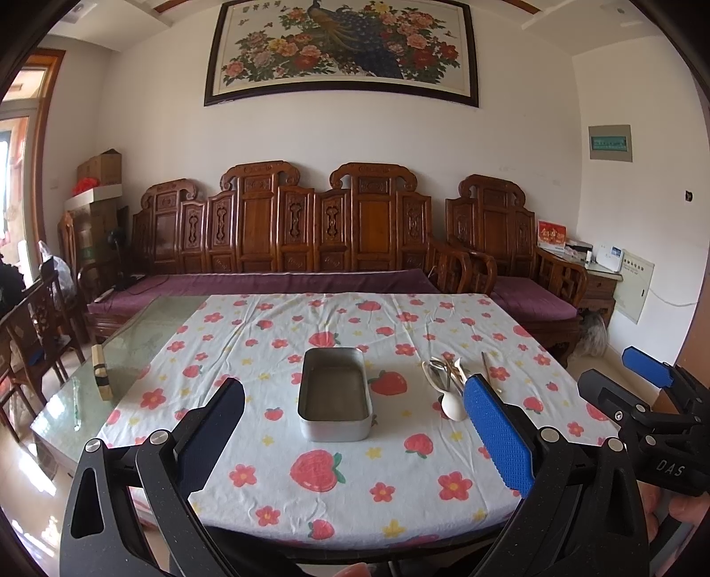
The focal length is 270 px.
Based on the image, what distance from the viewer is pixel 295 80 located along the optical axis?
123.6cm

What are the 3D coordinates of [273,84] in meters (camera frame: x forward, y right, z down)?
(1.238, -0.503, -1.347)

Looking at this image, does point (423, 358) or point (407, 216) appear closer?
point (423, 358)

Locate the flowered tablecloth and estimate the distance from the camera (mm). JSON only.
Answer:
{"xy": [355, 453], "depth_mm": 389}

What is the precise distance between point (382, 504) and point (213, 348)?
55.1 centimetres

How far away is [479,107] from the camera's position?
1.325 m

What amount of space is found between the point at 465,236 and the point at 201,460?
1.748m

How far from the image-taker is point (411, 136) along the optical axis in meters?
1.423

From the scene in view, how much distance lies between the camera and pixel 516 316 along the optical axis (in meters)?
1.095

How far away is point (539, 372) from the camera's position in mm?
557

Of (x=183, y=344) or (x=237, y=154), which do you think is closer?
(x=183, y=344)

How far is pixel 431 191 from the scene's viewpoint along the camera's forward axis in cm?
155.6

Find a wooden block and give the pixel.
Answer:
(100, 373)

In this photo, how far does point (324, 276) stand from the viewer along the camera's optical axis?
1.468 metres

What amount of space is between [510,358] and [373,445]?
445mm

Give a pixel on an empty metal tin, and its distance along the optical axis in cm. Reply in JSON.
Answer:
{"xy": [334, 397], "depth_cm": 50.6}

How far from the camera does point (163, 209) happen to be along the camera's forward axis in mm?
1463

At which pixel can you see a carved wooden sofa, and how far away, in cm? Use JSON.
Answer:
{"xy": [311, 231], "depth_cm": 154.3}

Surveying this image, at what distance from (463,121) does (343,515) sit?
1945mm

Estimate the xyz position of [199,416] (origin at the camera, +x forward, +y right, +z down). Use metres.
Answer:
(0.078, -0.054, 0.040)

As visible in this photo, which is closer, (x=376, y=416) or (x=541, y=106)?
(x=376, y=416)
